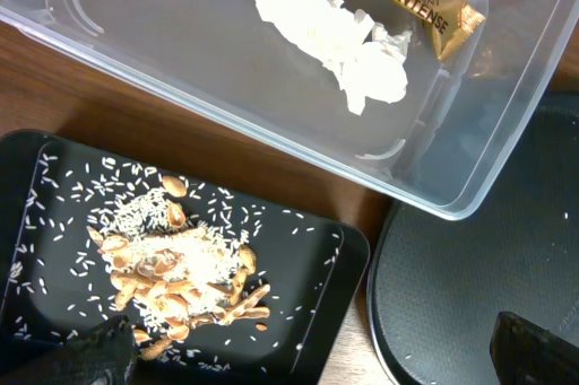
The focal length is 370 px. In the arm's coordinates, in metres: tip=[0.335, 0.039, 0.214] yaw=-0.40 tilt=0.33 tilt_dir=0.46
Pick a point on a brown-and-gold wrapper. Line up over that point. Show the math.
Brown-and-gold wrapper: at (452, 18)
Going straight down, the gripper lands at: (257, 188)
Offset right in the image ≈ 0.149 m
Offset up in the image ≈ 0.135 m
Image right, in the arm's axes = (cos(yaw), sin(yaw)) = (cos(-0.40), sin(-0.40)) = (0.921, -0.389)
Image up, in the arm's axes = (-sin(yaw), cos(yaw)) = (0.389, 0.921)
Move = offset right * image right + offset up * image up = 0.149 * (0.921, -0.389) + 0.135 * (0.389, 0.921) = (0.190, 0.066) m
New position = tip + move = (0.335, 0.039) + (0.190, 0.066) = (0.525, 0.105) m
Length of the move = sqrt(0.190^2 + 0.066^2) = 0.201 m
Lined up to begin with (within 0.02 m)? 0.201 >= 0.02, so no
